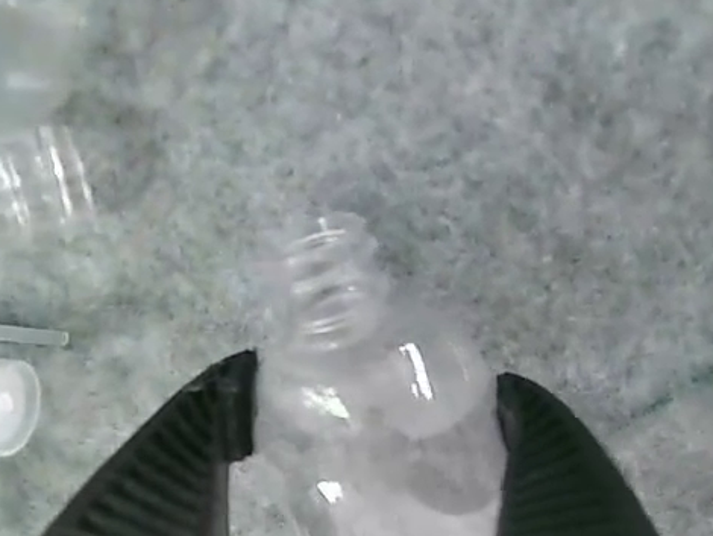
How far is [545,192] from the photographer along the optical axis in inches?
4.92

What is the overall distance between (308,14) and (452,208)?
0.042 meters

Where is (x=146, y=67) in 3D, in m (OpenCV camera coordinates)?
(-0.036, -0.035, 0.120)

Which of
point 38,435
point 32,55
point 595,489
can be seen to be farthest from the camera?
point 38,435

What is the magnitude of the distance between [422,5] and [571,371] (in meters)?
0.075

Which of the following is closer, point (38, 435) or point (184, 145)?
point (184, 145)

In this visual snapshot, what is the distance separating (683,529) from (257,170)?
12.0 centimetres

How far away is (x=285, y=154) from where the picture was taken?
0.124m

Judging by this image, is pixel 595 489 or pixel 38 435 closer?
pixel 595 489

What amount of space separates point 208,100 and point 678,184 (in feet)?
0.282

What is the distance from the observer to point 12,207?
0.423 ft

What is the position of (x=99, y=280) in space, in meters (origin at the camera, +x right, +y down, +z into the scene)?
(-0.049, 0.002, 0.133)

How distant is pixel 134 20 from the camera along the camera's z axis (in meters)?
0.116

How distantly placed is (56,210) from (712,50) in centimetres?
12.0

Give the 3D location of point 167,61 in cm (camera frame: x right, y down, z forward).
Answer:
(-3.2, -3.6, 11.9)

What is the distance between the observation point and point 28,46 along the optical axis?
0.389ft

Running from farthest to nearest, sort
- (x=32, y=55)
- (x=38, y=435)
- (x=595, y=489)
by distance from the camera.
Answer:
(x=38, y=435), (x=32, y=55), (x=595, y=489)

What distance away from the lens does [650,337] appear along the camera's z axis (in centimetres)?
13.4

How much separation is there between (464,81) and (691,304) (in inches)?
2.44

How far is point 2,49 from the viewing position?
0.119 m

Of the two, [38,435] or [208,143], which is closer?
[208,143]

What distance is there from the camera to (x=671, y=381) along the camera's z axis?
137 millimetres

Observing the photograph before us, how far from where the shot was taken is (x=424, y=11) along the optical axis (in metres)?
0.113
